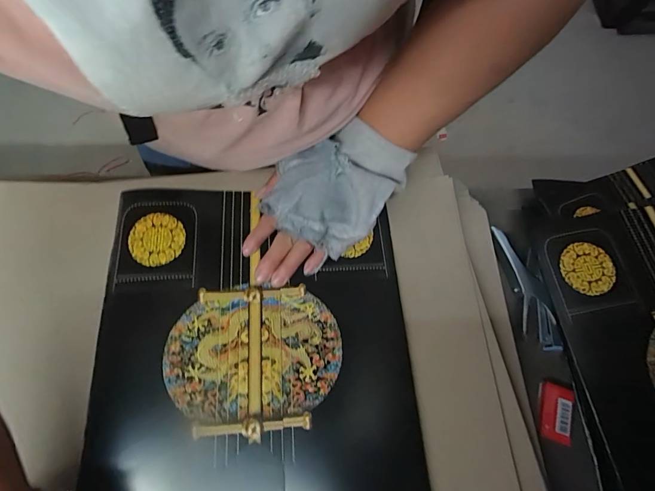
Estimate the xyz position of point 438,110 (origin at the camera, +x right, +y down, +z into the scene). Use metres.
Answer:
(0.093, -0.113, 0.299)

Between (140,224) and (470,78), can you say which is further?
(140,224)

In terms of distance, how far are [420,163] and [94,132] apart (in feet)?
4.934

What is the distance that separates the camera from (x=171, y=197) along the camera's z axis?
0.372 m

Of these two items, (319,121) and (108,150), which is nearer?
(319,121)

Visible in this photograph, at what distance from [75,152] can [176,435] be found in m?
1.417

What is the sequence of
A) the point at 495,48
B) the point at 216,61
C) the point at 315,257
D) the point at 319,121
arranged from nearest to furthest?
the point at 216,61 → the point at 495,48 → the point at 319,121 → the point at 315,257

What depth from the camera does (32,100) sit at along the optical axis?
1.305 m

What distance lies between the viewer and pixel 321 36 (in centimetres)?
16.8

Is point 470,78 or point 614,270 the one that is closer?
point 470,78

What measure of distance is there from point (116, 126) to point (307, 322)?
1511 millimetres

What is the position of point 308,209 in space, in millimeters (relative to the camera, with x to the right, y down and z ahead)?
(-18, -33, 334)

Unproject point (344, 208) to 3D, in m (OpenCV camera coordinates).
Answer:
(0.016, -0.035, 0.340)

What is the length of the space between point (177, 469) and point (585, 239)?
480mm

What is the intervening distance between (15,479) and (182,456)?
0.157m

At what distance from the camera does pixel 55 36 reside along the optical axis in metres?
0.127

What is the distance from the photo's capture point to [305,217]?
1.118 feet

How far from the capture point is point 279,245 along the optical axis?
0.346m

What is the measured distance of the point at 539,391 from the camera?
0.370 m

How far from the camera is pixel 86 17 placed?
123 mm

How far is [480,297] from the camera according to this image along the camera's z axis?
1.171ft

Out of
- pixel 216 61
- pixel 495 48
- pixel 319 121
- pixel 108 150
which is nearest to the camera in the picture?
pixel 216 61

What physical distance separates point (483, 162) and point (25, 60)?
5.766 feet
